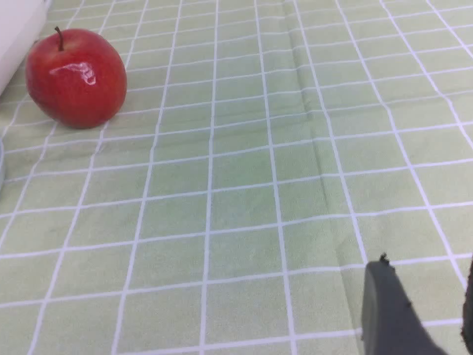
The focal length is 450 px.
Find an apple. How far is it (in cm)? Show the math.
Position in the image: (75, 74)
Endpoints: (42, 111), (110, 44)
Size in the image = √((110 − 42)² + (111 − 44)²) = 95 px
True size ≈ 7.9 cm
Depth = focal length × true size / size in the image = 450 × 7.9 / 95 = 37.4 cm
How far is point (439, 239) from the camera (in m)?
0.27
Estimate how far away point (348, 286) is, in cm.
25.3
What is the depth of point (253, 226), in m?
0.29
